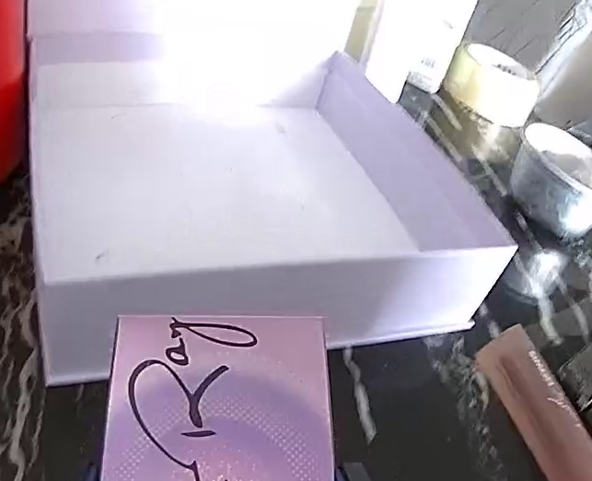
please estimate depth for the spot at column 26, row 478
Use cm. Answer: around 17.8 centimeters
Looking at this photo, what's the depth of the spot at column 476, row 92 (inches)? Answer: around 21.7 inches
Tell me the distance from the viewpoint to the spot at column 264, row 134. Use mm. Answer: around 396 millimeters
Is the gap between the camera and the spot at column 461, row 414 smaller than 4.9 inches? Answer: no
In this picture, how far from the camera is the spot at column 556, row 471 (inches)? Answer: around 5.1 inches
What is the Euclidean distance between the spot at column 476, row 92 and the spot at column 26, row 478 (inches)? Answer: around 20.8 inches
